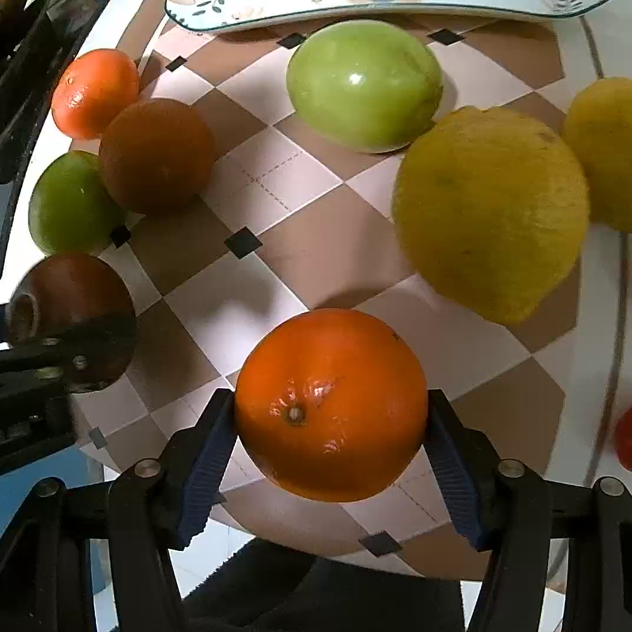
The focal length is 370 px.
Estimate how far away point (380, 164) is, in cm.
14.5
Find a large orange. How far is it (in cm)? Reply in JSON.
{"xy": [331, 403], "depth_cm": 8.9}
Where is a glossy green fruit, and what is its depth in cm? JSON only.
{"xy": [364, 85], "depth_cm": 10.3}
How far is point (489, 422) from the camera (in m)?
0.125
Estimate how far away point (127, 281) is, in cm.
17.5
